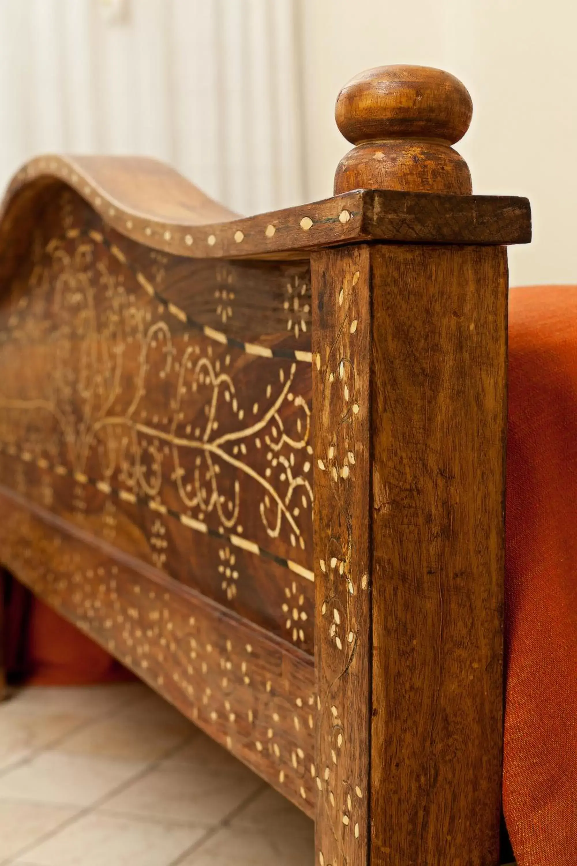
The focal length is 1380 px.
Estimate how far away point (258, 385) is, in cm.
109.7
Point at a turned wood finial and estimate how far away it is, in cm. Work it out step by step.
Position in the image: (404, 130)
Endpoints: (336, 125), (463, 135)
Apparent span = sqrt((463 - 336)^2 + (135 - 125)^2) = 127 px
Actual span ≈ 8.5 cm
Distance = focal length * actual span / apparent span = 1380 * 8.5 / 127 = 92.4 cm
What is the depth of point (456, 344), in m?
0.933
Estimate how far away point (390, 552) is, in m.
0.925
